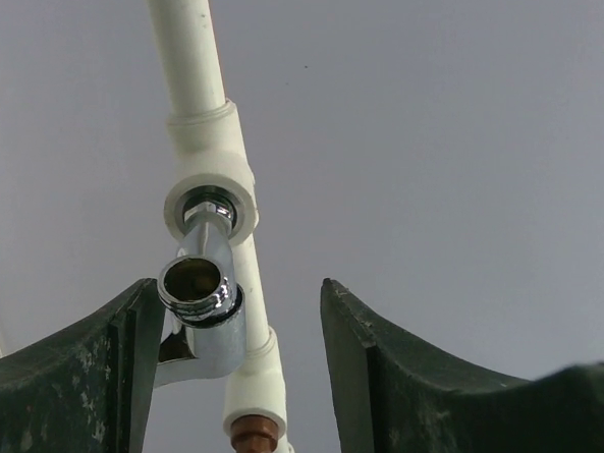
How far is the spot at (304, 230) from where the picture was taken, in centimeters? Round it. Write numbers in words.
sixty-one centimetres

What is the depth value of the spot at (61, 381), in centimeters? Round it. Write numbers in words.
seven centimetres

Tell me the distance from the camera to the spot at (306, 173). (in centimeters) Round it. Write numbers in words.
fifty-nine centimetres

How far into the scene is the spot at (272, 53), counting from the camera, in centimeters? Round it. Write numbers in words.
fifty-five centimetres

